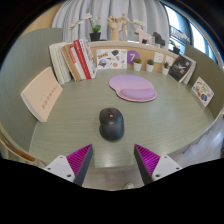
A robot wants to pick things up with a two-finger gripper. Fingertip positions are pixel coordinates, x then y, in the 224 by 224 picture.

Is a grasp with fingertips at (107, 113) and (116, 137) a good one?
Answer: No

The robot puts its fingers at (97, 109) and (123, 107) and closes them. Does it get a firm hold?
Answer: No

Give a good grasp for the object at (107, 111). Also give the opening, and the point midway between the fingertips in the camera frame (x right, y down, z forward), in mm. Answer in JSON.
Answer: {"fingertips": [[96, 125], [126, 122]], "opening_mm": 85, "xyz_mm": [-2, 34, 243]}

